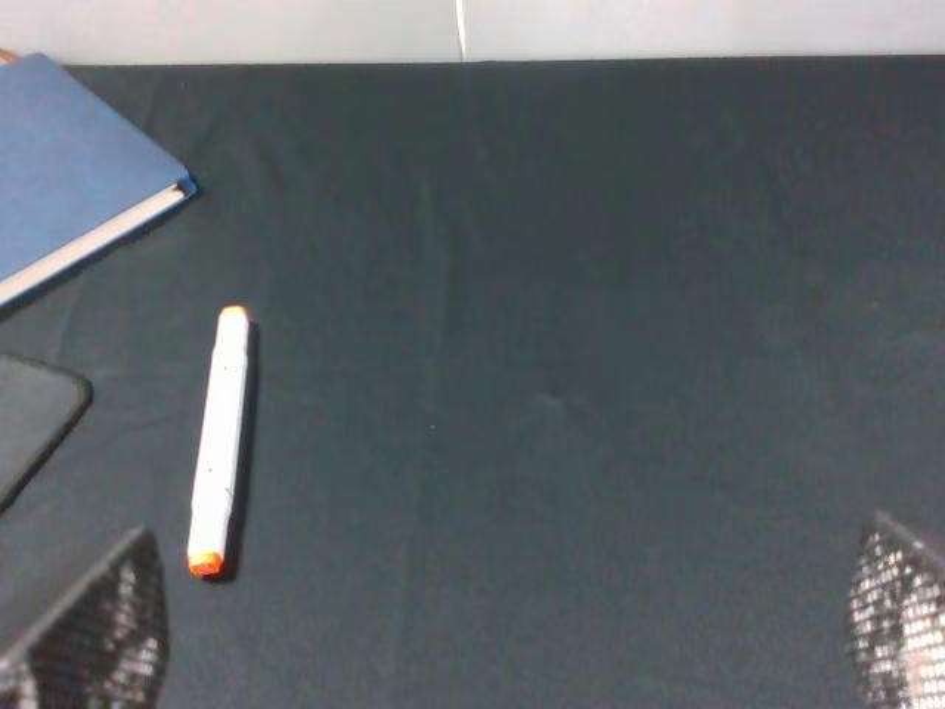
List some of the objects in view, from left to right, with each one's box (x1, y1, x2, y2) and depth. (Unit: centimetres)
1. blue book: [0, 55, 195, 306], 56.4 cm
2. white marker pen: [188, 306, 250, 576], 42.1 cm

